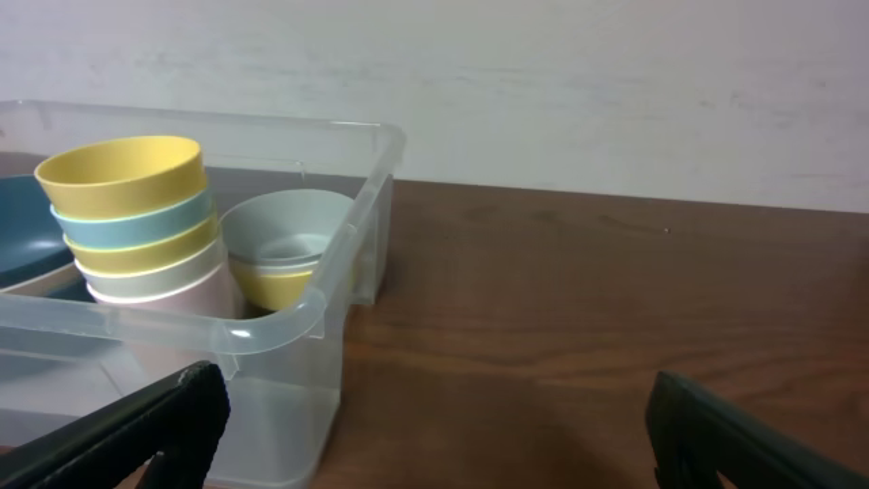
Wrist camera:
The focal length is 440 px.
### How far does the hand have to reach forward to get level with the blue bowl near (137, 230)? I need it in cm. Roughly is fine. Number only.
13

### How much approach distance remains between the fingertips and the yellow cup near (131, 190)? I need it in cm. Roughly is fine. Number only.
13

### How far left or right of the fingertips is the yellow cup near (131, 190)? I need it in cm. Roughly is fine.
left: 14

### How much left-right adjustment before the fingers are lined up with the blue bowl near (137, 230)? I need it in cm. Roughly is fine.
left: 15

